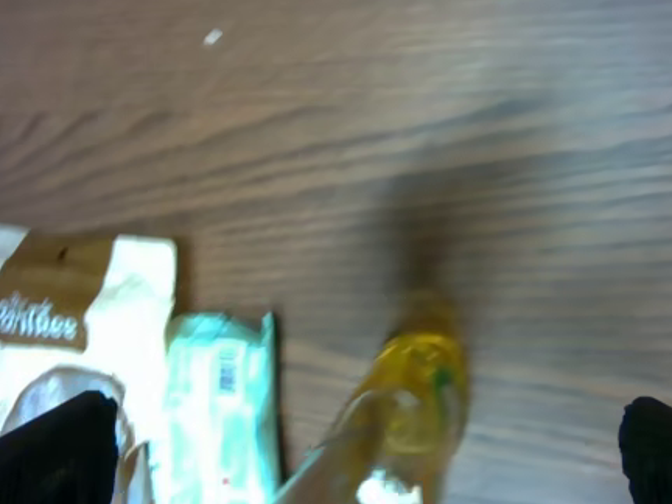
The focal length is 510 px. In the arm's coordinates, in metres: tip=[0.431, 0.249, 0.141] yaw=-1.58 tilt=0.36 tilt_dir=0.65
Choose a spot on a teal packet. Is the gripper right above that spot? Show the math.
Teal packet: pixel (215, 456)
Where the gripper would land: (453, 266)
Offset right in the picture ≈ -0.115 m
Offset up in the picture ≈ -0.100 m
Picture right, in the arm's axes = (cos(yaw), sin(yaw)) = (cos(-1.58), sin(-1.58)) = (-0.009, -1.000)
Picture up, in the arm's axes = (-sin(yaw), cos(yaw)) = (1.000, -0.009)
Move = offset right × picture right + offset up × picture up = -0.115 × (-0.009, -1.000) + (-0.100) × (1.000, -0.009) = (-0.099, 0.116) m
Target = tip + move = (0.431, 0.249) + (-0.099, 0.116) = (0.332, 0.365) m
Distance to move = √((-0.099)² + 0.116²) = 0.153 m
Lined up (within 0.02 m)? 0.153 ≥ 0.02, so no
